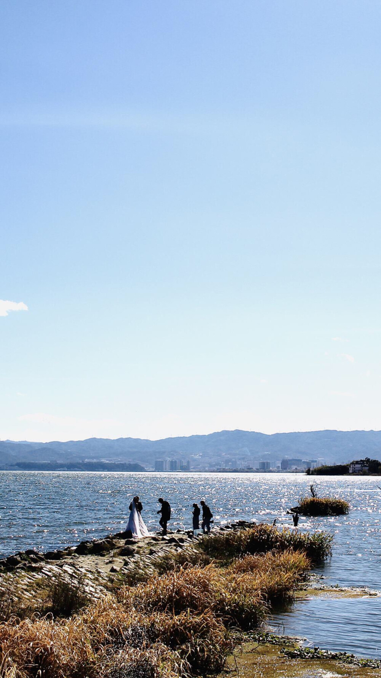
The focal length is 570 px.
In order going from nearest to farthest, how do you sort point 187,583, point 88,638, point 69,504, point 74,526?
1. point 88,638
2. point 187,583
3. point 74,526
4. point 69,504

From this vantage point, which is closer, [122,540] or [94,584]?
[94,584]

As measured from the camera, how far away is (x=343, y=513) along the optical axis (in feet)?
179

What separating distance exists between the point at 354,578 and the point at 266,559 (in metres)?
4.04

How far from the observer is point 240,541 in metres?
25.4

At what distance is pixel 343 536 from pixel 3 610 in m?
29.0

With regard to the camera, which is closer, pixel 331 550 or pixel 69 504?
pixel 331 550

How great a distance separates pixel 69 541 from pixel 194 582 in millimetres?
23272

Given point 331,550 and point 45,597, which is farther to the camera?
point 331,550

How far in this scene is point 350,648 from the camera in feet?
41.7

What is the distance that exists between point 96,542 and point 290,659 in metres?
16.4

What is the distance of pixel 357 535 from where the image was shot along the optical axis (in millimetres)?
37438

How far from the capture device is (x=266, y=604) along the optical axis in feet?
51.2

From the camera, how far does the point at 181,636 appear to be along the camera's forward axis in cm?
1110

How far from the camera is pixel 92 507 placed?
208 ft

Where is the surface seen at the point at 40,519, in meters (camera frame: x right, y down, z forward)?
(-12.84, 15.41, 48.44)

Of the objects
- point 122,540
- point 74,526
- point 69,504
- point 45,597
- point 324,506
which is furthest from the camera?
point 69,504

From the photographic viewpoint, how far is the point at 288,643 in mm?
12672

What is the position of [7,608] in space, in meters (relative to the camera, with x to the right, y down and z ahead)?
(-4.03, 5.92, 12.44)

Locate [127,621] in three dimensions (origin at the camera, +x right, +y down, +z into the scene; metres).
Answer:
(-1.18, 5.32, 10.66)

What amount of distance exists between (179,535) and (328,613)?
15393mm

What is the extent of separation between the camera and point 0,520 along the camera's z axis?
47375mm

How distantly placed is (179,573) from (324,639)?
3.71m
